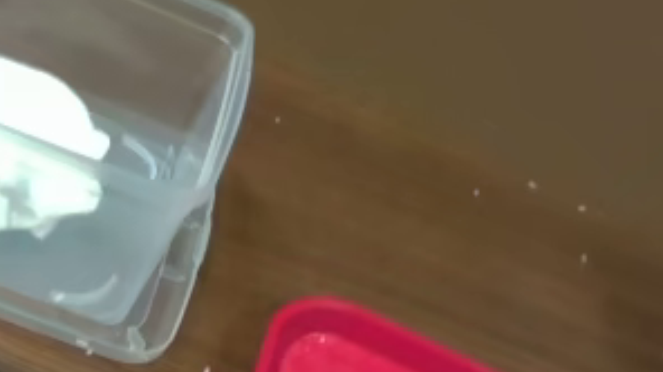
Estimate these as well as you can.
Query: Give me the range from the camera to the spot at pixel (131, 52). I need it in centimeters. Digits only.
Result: 43.2
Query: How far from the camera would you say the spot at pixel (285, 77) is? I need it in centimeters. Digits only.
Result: 61.2
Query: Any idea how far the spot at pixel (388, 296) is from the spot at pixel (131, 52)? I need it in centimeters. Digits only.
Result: 21.7
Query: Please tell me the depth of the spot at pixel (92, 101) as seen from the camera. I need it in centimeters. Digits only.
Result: 45.3
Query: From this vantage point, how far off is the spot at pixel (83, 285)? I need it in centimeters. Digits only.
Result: 31.4
